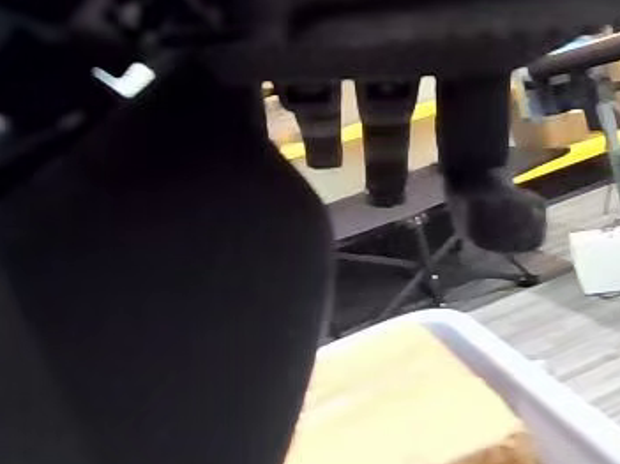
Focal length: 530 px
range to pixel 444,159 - 0.11 meters
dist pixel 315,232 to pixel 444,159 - 0.05 meters
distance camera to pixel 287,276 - 0.06 meters
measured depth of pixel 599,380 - 1.24 meters
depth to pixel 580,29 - 0.06 meters
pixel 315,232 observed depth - 0.07 meters
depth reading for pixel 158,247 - 0.06 meters
